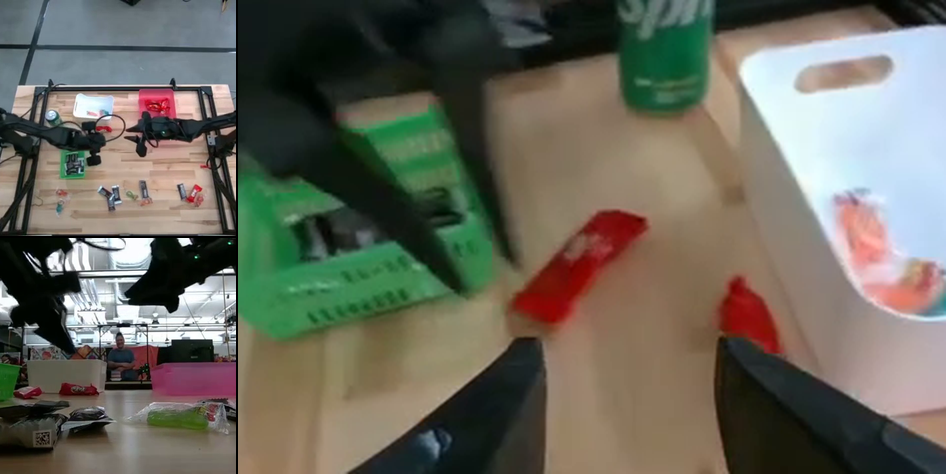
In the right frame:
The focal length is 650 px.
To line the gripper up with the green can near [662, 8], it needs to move 38 mm right.
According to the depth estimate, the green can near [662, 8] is 399 mm from the camera.
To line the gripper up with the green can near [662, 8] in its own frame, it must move 58 mm up.
